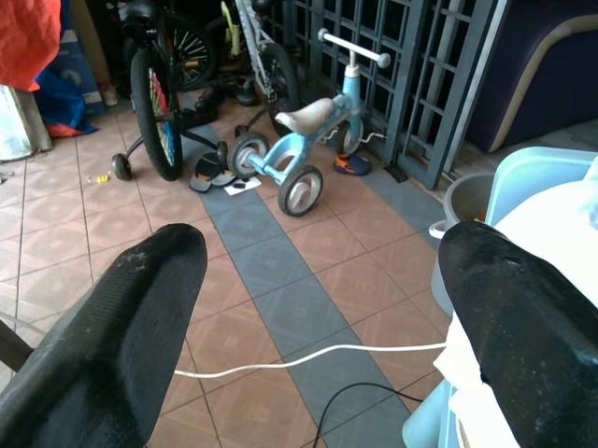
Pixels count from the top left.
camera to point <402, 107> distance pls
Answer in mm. 1331 mm
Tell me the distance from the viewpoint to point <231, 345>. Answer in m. 0.953 m
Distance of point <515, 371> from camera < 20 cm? yes
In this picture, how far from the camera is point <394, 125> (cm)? 138.3 cm
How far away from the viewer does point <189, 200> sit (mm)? 1344 mm
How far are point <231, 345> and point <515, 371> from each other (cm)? 95.1 cm
